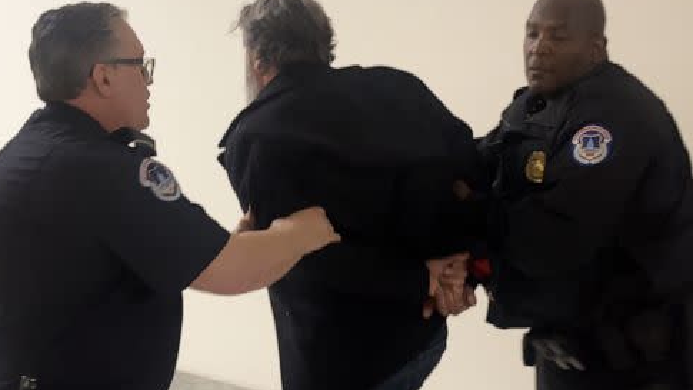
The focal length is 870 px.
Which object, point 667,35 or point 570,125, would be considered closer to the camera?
point 570,125

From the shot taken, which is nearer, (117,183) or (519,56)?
(117,183)

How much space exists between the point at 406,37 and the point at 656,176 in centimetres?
150

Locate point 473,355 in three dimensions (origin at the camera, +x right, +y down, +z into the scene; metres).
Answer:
(0.43, 0.54, 2.92)

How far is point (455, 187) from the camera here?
5.69ft

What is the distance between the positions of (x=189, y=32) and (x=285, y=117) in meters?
2.11

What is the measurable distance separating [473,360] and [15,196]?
1.82m

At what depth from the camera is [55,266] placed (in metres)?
1.50

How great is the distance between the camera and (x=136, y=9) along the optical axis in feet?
12.4

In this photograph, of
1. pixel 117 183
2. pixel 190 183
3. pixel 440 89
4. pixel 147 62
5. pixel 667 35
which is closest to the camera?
pixel 117 183

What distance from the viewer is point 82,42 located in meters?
1.57

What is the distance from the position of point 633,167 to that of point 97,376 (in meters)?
1.05

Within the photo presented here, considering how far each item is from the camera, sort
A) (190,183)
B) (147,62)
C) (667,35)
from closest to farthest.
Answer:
(147,62)
(667,35)
(190,183)

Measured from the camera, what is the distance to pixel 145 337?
162cm

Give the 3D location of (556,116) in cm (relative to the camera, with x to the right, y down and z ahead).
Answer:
(42, -16, 173)

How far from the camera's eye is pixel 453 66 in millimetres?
2867

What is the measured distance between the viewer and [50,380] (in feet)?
5.09

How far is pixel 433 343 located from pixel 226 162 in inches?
23.0

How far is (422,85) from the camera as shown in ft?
5.84

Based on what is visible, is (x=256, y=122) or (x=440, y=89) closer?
(x=256, y=122)

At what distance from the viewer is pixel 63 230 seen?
148cm

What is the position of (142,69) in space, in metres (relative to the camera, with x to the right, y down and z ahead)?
(-0.39, -0.24, 1.69)

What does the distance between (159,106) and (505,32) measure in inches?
65.5
